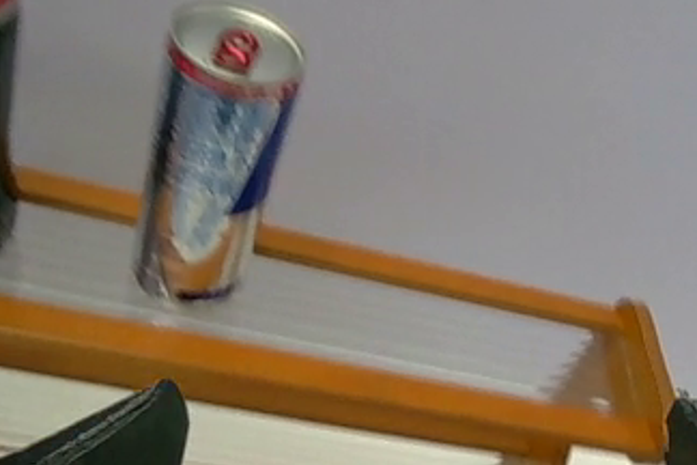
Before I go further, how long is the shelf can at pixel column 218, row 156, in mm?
131mm
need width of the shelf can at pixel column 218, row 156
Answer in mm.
49mm
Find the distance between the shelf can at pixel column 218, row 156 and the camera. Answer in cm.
32.8cm
